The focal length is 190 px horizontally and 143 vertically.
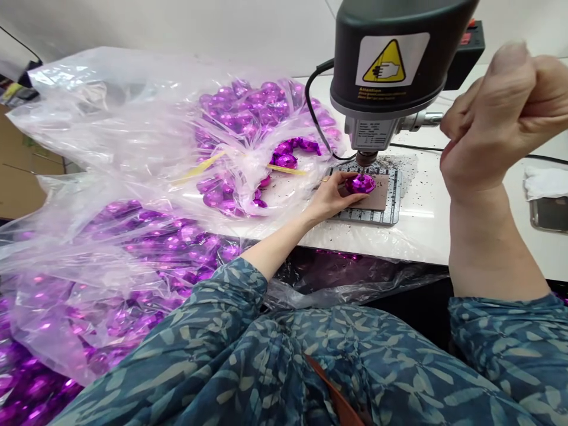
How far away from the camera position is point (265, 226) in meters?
0.429

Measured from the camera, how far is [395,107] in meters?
0.137

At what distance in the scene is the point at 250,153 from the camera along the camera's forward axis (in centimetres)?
43.1

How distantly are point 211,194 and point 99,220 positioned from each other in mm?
256

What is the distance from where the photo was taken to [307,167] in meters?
0.481

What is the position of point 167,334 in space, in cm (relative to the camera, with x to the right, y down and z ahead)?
(-11.8, 16.7, 20.8)

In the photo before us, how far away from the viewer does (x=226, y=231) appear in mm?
468

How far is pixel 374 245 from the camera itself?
360 millimetres

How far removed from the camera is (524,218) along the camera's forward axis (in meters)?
0.313

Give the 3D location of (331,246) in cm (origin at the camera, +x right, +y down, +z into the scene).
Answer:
(10.1, 9.3, 38.6)

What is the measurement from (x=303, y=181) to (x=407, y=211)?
0.240m

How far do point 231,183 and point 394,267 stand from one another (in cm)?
48.6

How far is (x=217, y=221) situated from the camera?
1.540 feet

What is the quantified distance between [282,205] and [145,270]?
11.31 inches

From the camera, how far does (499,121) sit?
0.316 ft

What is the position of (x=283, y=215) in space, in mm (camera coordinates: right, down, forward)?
(0, 9, 409)

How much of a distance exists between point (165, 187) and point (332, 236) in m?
0.354
